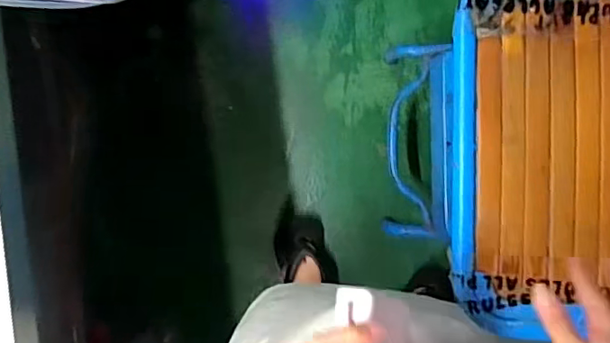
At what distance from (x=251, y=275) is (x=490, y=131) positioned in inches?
29.57

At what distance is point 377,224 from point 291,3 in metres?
0.530

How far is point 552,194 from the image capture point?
53.5 centimetres

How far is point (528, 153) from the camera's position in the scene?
1.750 ft

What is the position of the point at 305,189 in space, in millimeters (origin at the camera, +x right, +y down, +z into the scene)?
(0, 37, 1179)

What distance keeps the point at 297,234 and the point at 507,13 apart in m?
0.742

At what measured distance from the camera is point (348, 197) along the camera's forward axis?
3.847 ft

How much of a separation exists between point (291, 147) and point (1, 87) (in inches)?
28.51

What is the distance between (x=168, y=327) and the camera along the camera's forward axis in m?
1.194

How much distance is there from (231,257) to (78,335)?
0.387m

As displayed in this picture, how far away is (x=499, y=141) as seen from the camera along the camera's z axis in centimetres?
53.6

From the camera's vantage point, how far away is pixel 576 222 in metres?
0.537

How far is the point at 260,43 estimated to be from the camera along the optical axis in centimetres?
116.8

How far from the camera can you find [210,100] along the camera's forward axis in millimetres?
1189

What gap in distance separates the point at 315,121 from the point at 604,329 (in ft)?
2.710

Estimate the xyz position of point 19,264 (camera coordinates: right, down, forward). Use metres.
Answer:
(-0.285, 0.091, 0.520)

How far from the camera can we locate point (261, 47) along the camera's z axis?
3.837 feet

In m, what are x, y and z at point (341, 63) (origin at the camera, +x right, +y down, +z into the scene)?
(0.082, -0.246, 1.166)
